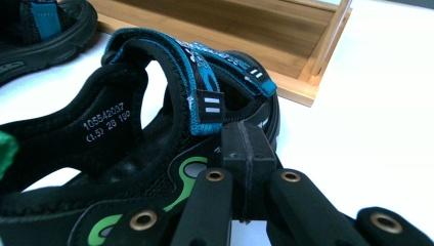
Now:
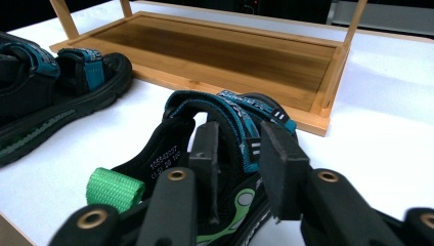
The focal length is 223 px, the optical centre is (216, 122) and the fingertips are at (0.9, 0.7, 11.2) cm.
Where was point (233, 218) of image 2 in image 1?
[180, 195]
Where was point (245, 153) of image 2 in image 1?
[193, 109]
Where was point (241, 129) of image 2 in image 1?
[191, 77]
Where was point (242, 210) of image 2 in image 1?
[191, 184]
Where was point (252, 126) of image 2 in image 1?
[210, 78]
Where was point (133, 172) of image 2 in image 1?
[53, 131]
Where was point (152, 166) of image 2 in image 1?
[85, 126]
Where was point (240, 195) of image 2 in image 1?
[187, 164]
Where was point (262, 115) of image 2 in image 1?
[234, 71]
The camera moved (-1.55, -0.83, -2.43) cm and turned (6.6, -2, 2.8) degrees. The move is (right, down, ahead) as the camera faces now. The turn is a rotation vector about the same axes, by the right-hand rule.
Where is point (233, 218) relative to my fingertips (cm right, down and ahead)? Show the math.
Same point in image 1: (180, 195)
Lens distortion: small
Corrected for the turn = (180, 195) rotated by (-6.6, 2, -2.8) degrees = (191, 226)
Shift in x = 191 - 233 = -42 px
Pixels from centre = 191 - 216 = -25 px
Depth = (focal length * move right - pixels from centre * move ahead) / shift = (223 * (-1.55) - (-25) * (-2.43)) / (-42) = (-345.65 - 60.75) / (-42) = -406.4 / (-42) = 9.7 cm
Right of the camera = (x - centre x) * depth / focal length = (233 - 216) * 9.7 / 223 = 0.7 cm
Down from the camera = (y - centre y) * depth / focal length = (218 - 122) * 9.7 / 223 = 4.2 cm
From the fingertips = (right, down, depth) - fingertips = (0.7, 4.2, 9.7) - (0.9, 0.7, 11.2) = (-0.2, 3.5, -1.5) cm
If I closed now, would that point be between the fingertips? no
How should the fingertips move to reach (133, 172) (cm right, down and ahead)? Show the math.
Same point in image 1: (53, 131)
Lens distortion: small
Corrected for the turn = (53, 131) rotated by (-6.6, 2, -2.8) degrees = (64, 164)
Shift in x = 64 - 133 = -69 px
Pixels from centre = 64 - 216 = -152 px
Depth = (focal length * move right - pixels from centre * move ahead) / shift = (223 * (-1.55) - (-152) * (-2.43)) / (-69) = (-345.65 - 369.36) / (-69) = -715.01 / (-69) = 10.4 cm
Right of the camera = (x - centre x) * depth / focal length = (133 - 216) * 10.4 / 223 = -3.9 cm
Down from the camera = (y - centre y) * depth / focal length = (172 - 122) * 10.4 / 223 = 2.3 cm
From the fingertips = (right, down, depth) - fingertips = (-3.9, 2.3, 10.4) - (0.9, 0.7, 11.2) = (-4.8, 1.6, -0.8) cm
If I closed now, would that point be between the fingertips? maybe
